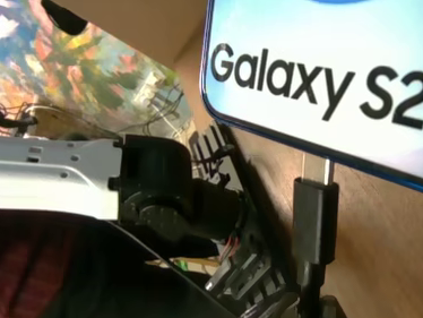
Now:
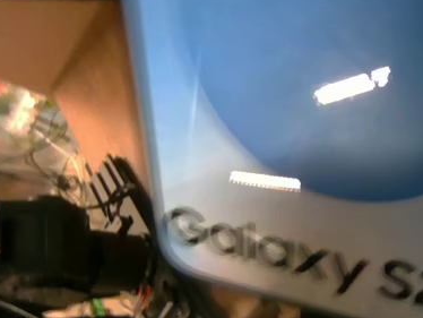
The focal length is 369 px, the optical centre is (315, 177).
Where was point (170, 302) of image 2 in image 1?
[254, 254]
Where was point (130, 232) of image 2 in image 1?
[227, 187]
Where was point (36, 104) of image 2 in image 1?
[157, 82]
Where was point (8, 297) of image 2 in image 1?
[130, 220]
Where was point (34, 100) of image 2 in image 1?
[156, 78]
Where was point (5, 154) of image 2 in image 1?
[128, 123]
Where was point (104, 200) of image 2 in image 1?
[207, 157]
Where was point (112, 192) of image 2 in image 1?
[214, 151]
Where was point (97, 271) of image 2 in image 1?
[197, 213]
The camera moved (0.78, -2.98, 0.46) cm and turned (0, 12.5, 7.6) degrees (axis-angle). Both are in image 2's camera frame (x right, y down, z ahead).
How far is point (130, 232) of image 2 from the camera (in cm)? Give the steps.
In image 1: (227, 187)
Lens distortion: small
With the camera's turn undone = (227, 187) rotated by (0, -12.5, -7.6) degrees = (138, 206)
Disparity in y = 206 - 232 = -26 px
Pixels from centre = 206 - 177 = 29 px
Depth = (focal length * move down - pixels from centre * move ahead) / disparity = (369 * (-2.98) - 29 * 0.46) / (-26) = (-1099.62 - 13.34) / (-26) = -1112.96 / (-26) = 42.8 cm
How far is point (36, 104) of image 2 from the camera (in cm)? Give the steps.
In image 1: (157, 82)
Lens distortion: small
With the camera's turn undone = (157, 82) rotated by (0, -12.5, -7.6) degrees = (37, 100)
Disparity in y = 100 - 104 = -4 px, too small to triangulate
Depth by eye: about 231.8 cm
